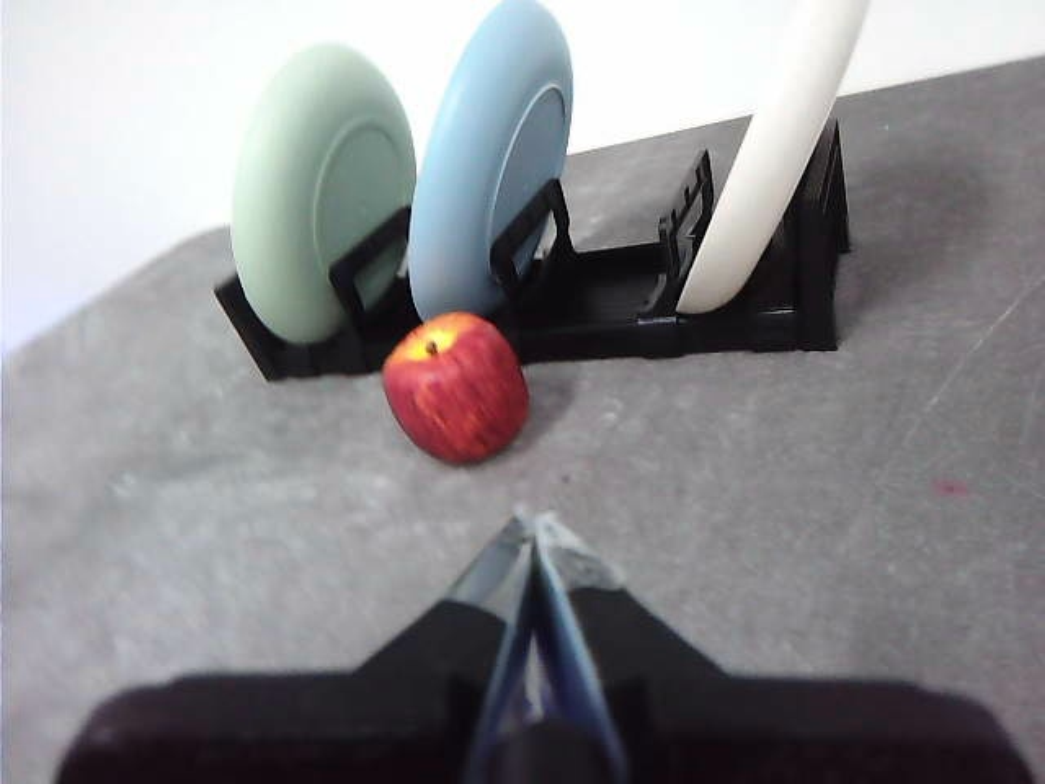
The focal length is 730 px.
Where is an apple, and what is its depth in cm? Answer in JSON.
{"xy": [454, 384], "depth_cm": 35.1}
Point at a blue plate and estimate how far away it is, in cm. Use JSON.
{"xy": [498, 138], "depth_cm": 36.7}
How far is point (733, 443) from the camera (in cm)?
33.6
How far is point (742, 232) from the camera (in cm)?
32.6
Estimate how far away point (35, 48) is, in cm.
91.2
